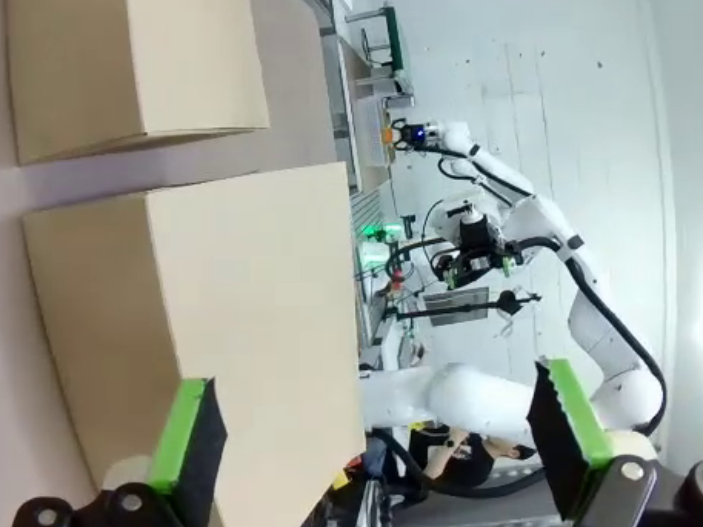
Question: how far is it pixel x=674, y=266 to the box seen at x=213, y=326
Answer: Looks like 391.4 centimeters.

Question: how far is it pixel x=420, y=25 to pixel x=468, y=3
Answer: Looks like 38.4 centimeters.

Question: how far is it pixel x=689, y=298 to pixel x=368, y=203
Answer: Looks like 234.5 centimeters.

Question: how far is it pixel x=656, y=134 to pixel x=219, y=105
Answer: Looks like 396.3 centimeters.

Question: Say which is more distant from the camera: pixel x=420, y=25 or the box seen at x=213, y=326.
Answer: Pixel x=420, y=25 is more distant.

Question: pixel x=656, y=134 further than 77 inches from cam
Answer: yes

